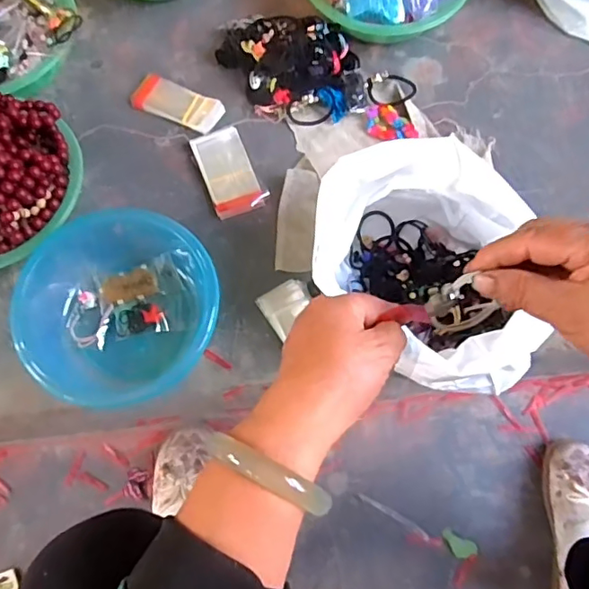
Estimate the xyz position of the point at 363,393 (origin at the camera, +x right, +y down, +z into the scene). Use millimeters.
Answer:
(38, 55, 304)

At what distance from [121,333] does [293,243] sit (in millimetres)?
240

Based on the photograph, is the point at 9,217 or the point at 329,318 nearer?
the point at 329,318

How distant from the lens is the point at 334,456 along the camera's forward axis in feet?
2.579

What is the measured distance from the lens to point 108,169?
74.8 centimetres

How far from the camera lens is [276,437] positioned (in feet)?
0.921

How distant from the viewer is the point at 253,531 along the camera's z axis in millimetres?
266

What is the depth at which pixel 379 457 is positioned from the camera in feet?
2.580

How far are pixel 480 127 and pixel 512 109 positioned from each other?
0.057m

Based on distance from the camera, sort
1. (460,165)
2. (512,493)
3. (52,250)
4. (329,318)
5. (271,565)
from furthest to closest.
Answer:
(512,493) > (52,250) > (460,165) > (329,318) > (271,565)

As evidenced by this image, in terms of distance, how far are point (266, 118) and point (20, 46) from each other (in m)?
0.342

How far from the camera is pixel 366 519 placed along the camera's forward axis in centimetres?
76.3

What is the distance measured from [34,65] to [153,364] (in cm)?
44.2

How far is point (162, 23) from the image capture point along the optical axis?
2.766 feet

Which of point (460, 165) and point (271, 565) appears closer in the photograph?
point (271, 565)

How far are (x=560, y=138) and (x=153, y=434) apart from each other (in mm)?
718

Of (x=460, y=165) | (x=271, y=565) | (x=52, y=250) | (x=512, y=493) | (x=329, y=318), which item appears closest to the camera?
(x=271, y=565)

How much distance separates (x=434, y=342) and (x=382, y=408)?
0.630ft

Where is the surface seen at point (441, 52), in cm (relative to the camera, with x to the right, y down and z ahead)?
(21.6, -35.7, 80.5)

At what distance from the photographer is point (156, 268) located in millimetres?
684

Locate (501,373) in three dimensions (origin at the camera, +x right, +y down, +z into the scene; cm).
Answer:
(23.2, 8.8, 61.1)

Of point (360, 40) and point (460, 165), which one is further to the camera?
point (360, 40)

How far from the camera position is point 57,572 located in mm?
332
